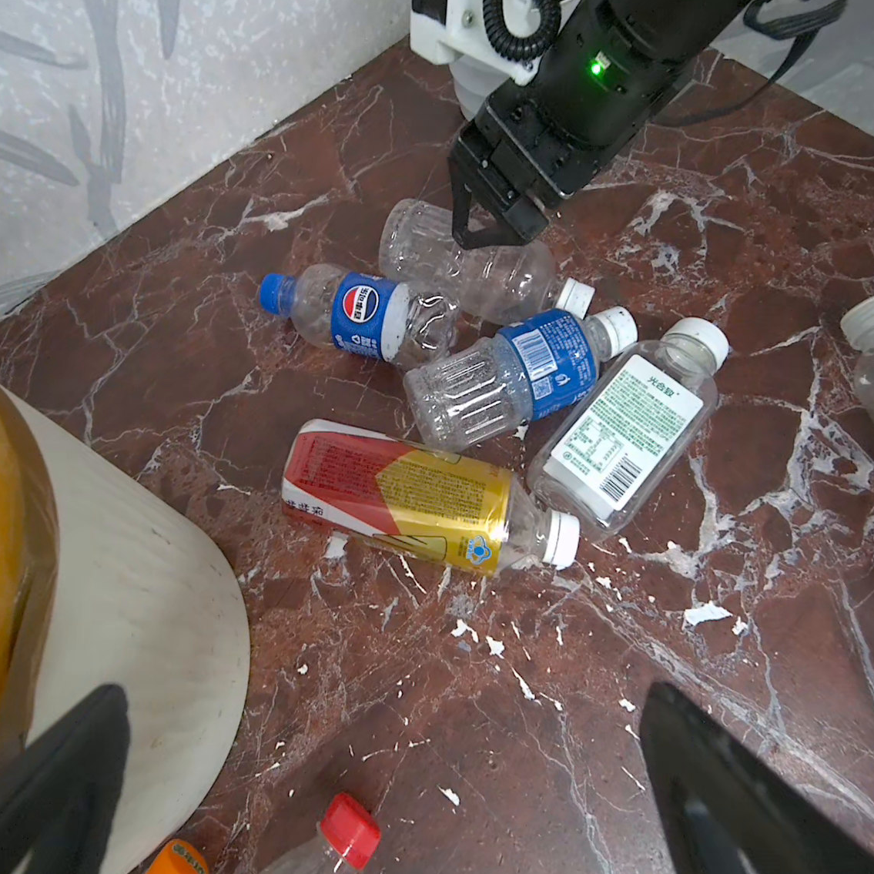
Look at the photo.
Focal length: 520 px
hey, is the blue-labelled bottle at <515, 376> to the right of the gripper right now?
yes
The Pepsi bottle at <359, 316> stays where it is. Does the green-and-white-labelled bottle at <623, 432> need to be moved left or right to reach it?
left
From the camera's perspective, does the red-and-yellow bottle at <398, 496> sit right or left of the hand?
right
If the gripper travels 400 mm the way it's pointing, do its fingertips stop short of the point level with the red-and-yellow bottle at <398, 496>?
no
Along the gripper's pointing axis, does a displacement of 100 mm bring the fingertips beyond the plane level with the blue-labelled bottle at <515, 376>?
no
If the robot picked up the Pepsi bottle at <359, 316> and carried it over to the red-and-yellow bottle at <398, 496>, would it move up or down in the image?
down
